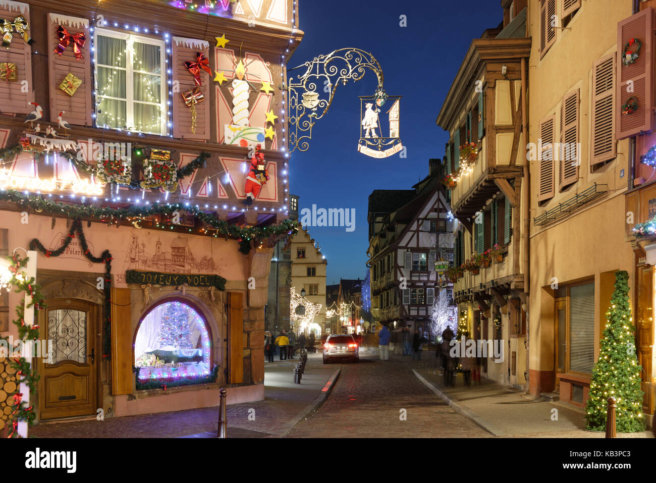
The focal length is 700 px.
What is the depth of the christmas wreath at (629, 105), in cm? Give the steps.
Edge pixels: (637, 98), (621, 114)
Physical size ≈ 36.5 cm
Size in pixels = √((637 − 621)² + (114 − 98)²) = 23 px
Distance = focal length × physical size ÷ size in pixels = 700 × 36.5 ÷ 23 = 1110.9 cm
